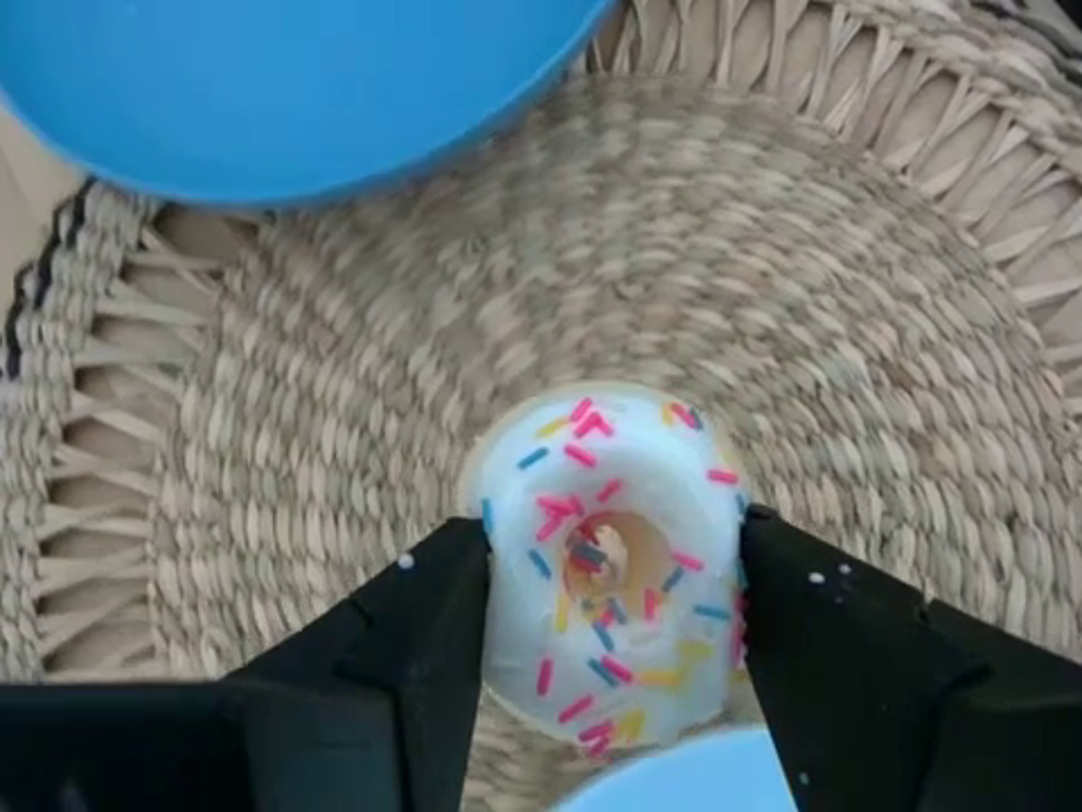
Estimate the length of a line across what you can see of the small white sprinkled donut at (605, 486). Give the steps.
Physical size ≈ 4.8 cm
Edges: (589, 383), (637, 743)
Apparent size = √((637 - 589)² + (743 - 383)²) = 363 px
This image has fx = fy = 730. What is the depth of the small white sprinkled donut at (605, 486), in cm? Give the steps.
Distance from the camera = focal length · physical size / apparent size = 730 · 4.8 / 363 = 9.7 cm
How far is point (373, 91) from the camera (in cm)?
20.5
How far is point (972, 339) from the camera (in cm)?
19.5
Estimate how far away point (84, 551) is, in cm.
20.3
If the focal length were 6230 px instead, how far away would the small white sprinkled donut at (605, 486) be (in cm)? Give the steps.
Distance from the camera = focal length · physical size / apparent size = 6230 · 4.8 / 363 = 82.4 cm
